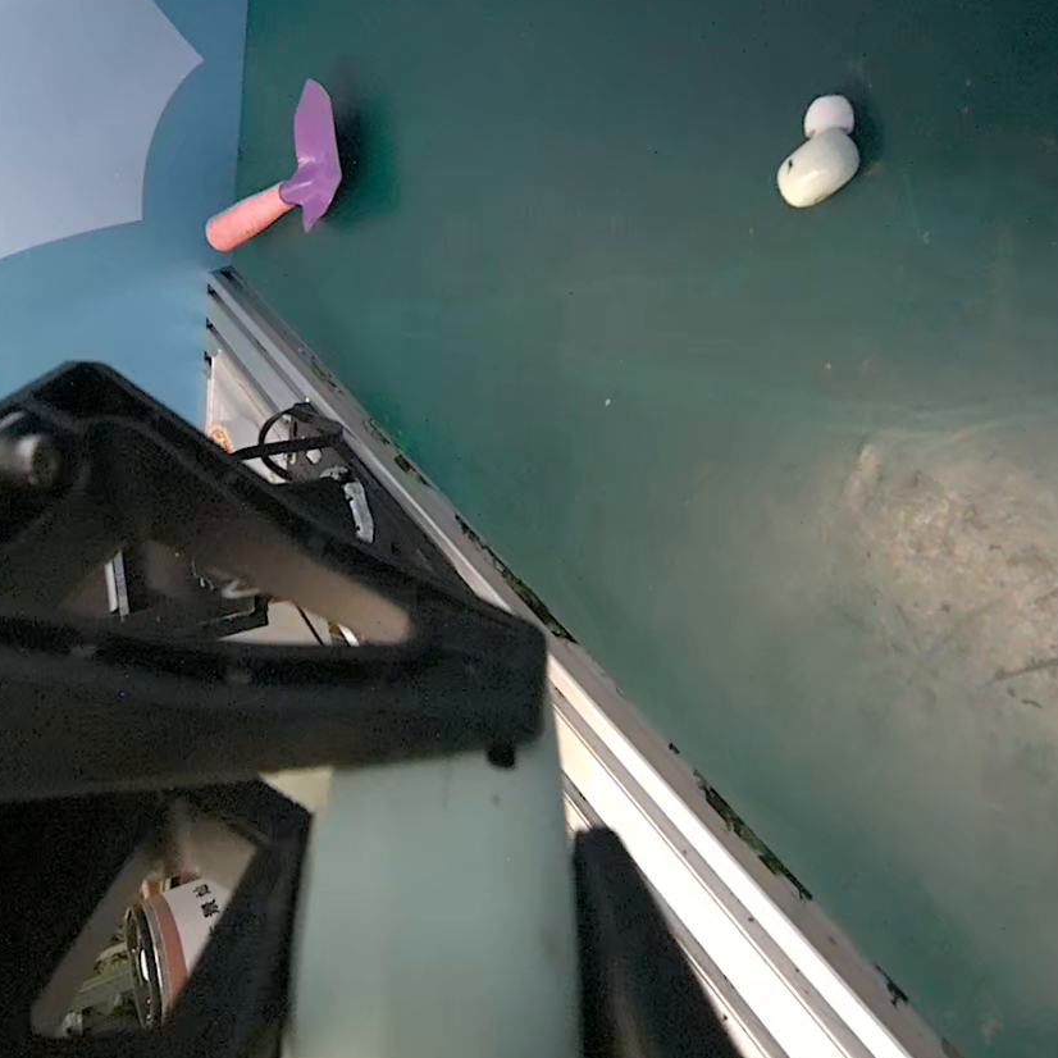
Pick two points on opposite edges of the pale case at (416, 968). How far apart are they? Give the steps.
Real size ≈ 2.5 cm
Edge pixels: (292, 970), (577, 967)
Size in the image = √((577 - 292)² + (970 - 967)²) = 285 px
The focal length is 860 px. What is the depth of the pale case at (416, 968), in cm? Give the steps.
Depth = focal length · real size / size in the image = 860 · 2.5 / 285 = 7.5 cm
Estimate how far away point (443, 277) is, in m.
0.414
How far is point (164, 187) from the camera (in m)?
0.670
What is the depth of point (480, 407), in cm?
39.6
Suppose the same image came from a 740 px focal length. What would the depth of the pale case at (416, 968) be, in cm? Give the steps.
Depth = focal length · real size / size in the image = 740 · 2.5 / 285 = 6.5 cm
